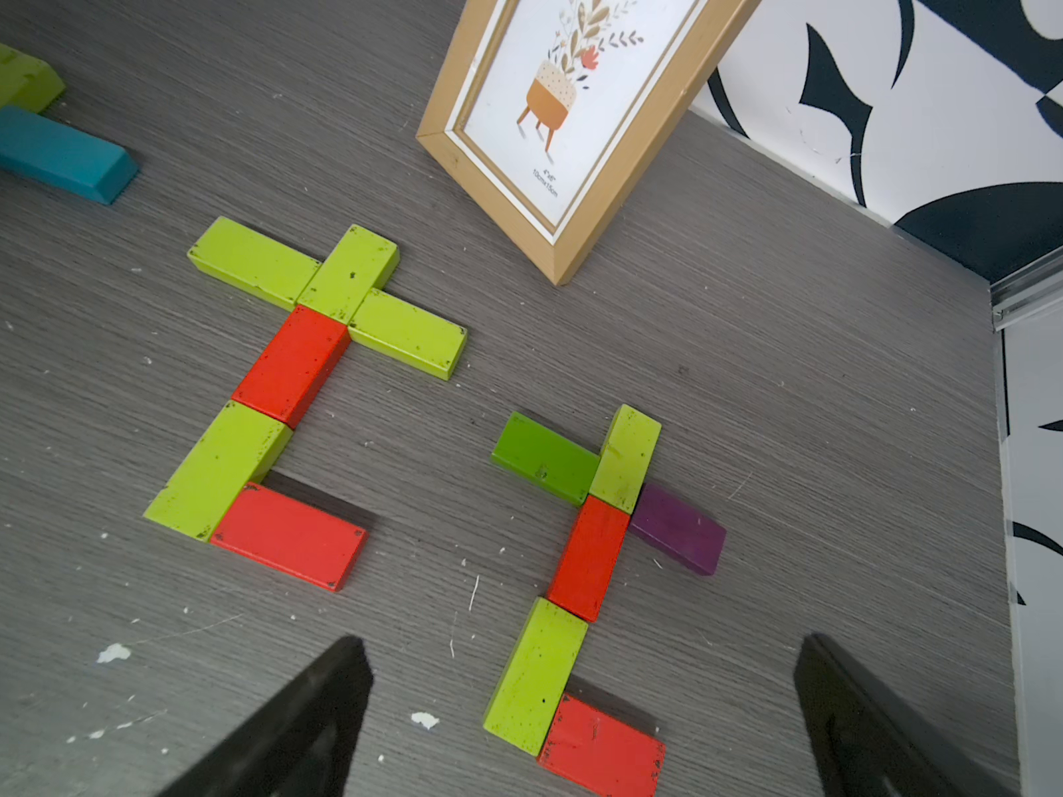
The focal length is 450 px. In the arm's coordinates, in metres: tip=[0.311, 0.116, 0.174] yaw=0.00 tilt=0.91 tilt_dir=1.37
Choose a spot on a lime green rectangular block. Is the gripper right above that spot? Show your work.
Lime green rectangular block: pixel (532, 682)
Going straight down, the gripper lands at: (523, 632)
Gap right in the picture: about 0.007 m
Gap up in the picture: about -0.021 m
Picture right, in the arm's axes = (cos(yaw), sin(yaw)) = (cos(0.00), sin(0.00)) = (1.000, 0.000)
Picture up, in the arm's axes = (-sin(yaw), cos(yaw)) = (0.000, 1.000)
Move = gap right * picture right + gap up * picture up = 0.007 * (1.000, 0.000) + (-0.021) * (0.000, 1.000) = (0.007, -0.021) m
Goal = tip + move = (0.311, 0.116) + (0.007, -0.021) = (0.318, 0.095) m
Length of the move = sqrt(0.007^2 + (-0.021)^2) = 0.022 m
Lined up (within 0.02 m)? 0.022 >= 0.02, so no
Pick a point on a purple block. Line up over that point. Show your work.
Purple block: pixel (670, 524)
Going straight down, the gripper lands at: (523, 632)
Gap right in the picture: about 0.085 m
Gap up in the picture: about 0.055 m
Picture right, in the arm's axes = (cos(yaw), sin(yaw)) = (cos(0.00), sin(0.00)) = (1.000, 0.000)
Picture up, in the arm's axes = (-sin(yaw), cos(yaw)) = (0.000, 1.000)
Move = gap right * picture right + gap up * picture up = 0.085 * (1.000, 0.000) + 0.055 * (0.000, 1.000) = (0.085, 0.055) m
Goal = tip + move = (0.311, 0.116) + (0.085, 0.055) = (0.396, 0.171) m
Length of the move = sqrt(0.085^2 + 0.055^2) = 0.101 m
Already lined up (within 0.02 m)? 0.101 >= 0.02, so no
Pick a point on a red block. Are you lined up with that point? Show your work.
Red block: pixel (276, 529)
Going straight down, the gripper lands at: (523, 632)
Gap right in the picture: about -0.121 m
Gap up in the picture: about 0.042 m
Picture right, in the arm's axes = (cos(yaw), sin(yaw)) = (cos(0.00), sin(0.00)) = (1.000, 0.000)
Picture up, in the arm's axes = (-sin(yaw), cos(yaw)) = (0.000, 1.000)
Move = gap right * picture right + gap up * picture up = -0.121 * (1.000, 0.000) + 0.042 * (0.000, 1.000) = (-0.121, 0.042) m
Goal = tip + move = (0.311, 0.116) + (-0.121, 0.042) = (0.190, 0.158) m
Length of the move = sqrt((-0.121)^2 + 0.042^2) = 0.128 m
Lined up (within 0.02 m)? 0.128 >= 0.02, so no
